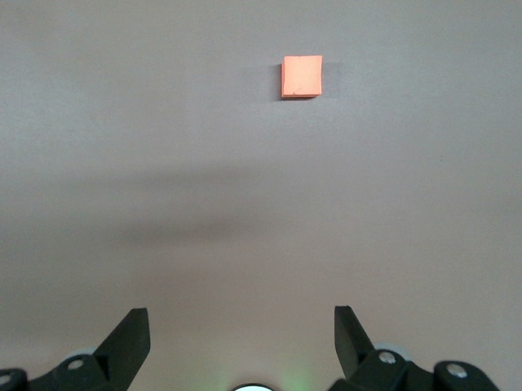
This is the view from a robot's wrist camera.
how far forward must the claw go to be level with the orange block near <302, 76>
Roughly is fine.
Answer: Something like 39 cm.
